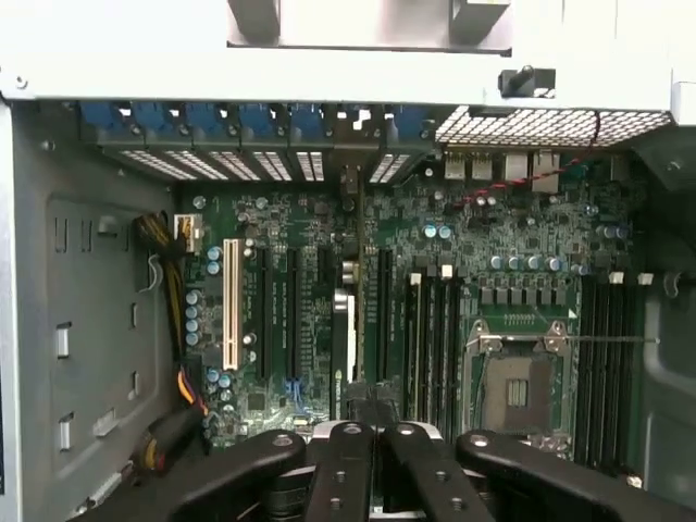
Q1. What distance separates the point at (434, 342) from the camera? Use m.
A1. Somewhere near 0.295m.

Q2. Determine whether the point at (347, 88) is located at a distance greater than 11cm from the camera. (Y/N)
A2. Y

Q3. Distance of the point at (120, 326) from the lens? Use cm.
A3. 21.8cm or so.

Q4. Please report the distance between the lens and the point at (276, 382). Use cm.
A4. About 29.4cm.

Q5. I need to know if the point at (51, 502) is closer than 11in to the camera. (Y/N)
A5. Y

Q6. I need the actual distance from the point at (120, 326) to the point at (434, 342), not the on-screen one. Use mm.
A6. They're about 194mm apart.

